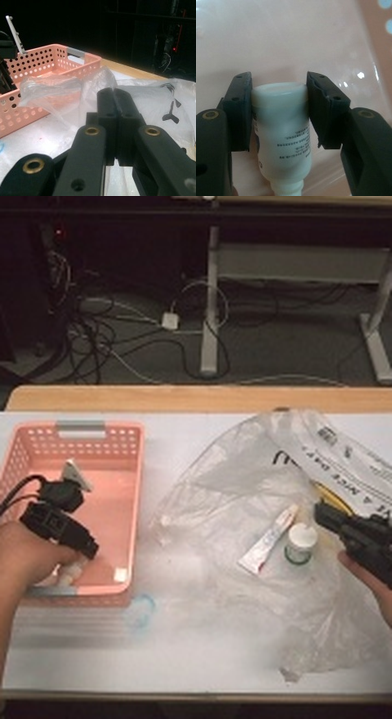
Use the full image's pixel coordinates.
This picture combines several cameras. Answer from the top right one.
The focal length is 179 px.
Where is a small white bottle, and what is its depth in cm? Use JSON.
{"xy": [282, 123], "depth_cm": 9.0}
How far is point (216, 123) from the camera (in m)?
0.07
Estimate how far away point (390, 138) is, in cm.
6.1
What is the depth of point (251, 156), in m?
0.12
